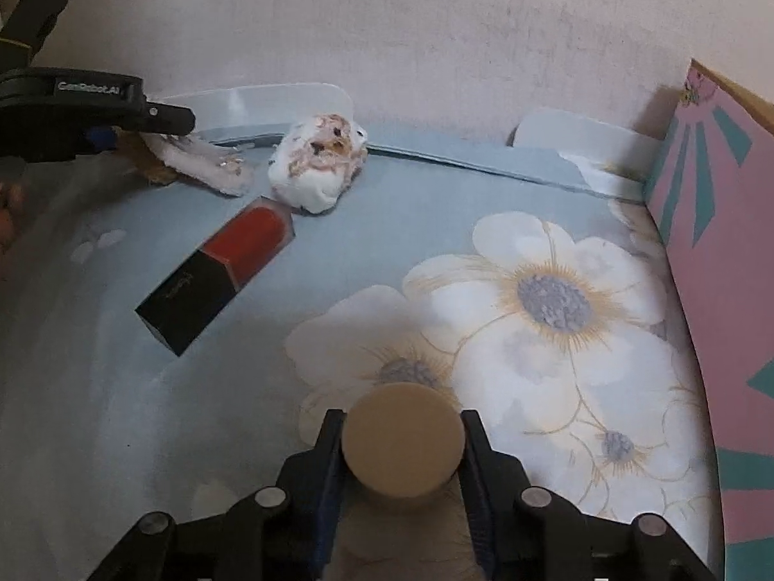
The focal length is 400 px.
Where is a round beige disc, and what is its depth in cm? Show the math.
Pixel: (402, 449)
Edges: (358, 480), (453, 401)
Size in the image = √((453 − 358)² + (480 − 401)²) = 124 px
True size ≈ 3.3 cm
Distance = focal length × true size ÷ size in the image = 400 × 3.3 ÷ 124 = 10.6 cm
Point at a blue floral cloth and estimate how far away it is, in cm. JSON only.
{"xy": [527, 282], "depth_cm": 17.8}
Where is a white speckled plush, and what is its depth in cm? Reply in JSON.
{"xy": [319, 164], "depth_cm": 17.4}
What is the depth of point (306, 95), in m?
0.22
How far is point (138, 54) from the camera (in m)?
0.18
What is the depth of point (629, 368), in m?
0.15
